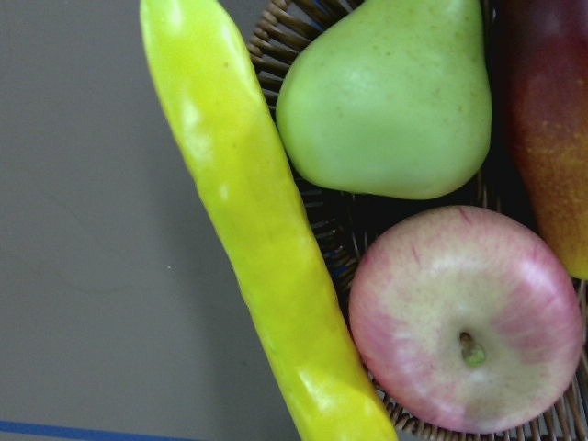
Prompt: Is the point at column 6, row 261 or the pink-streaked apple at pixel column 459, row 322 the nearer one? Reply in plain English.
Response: the pink-streaked apple at pixel column 459, row 322

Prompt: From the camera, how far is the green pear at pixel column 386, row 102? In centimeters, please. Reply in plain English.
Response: 13.2 cm from the camera.

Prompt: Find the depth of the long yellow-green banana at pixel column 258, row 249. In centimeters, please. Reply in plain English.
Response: That's 15.4 cm.

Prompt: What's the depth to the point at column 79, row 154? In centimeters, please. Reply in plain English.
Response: Somewhere near 24.3 cm.

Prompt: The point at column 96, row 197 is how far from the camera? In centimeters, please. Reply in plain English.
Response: The camera is 24.8 cm from the point at column 96, row 197.

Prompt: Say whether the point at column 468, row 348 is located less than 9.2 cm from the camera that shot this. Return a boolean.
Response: false

